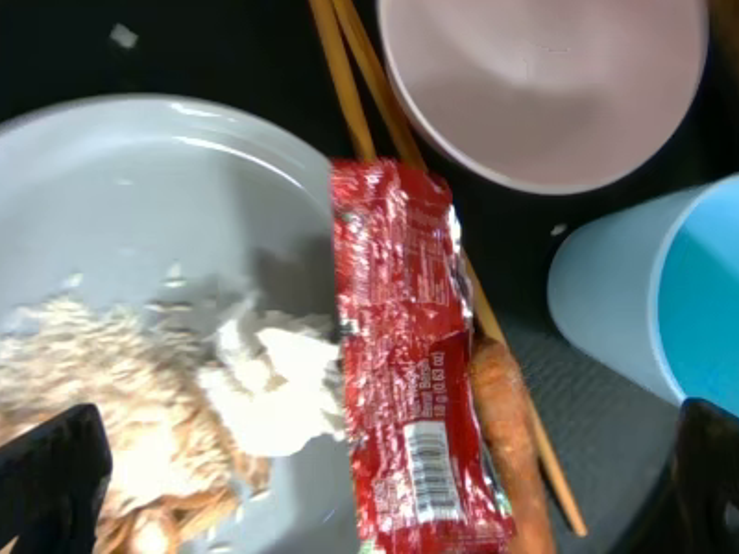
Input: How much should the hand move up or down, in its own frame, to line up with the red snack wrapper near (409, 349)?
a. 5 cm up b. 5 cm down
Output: b
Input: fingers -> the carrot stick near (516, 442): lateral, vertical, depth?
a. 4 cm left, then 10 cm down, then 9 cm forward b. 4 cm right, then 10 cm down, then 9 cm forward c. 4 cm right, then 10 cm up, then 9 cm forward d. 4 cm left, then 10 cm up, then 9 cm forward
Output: b
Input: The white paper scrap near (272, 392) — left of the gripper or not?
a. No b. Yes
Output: b
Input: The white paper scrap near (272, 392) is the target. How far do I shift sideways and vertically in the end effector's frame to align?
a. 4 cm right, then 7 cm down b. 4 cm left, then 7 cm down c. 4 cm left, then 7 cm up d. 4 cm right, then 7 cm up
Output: b
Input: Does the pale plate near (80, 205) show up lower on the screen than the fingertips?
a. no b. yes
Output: a
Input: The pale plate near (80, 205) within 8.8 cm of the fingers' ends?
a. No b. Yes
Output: a
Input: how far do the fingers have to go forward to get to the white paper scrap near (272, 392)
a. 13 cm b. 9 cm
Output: b
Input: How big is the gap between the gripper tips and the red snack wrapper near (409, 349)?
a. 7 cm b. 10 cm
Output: b
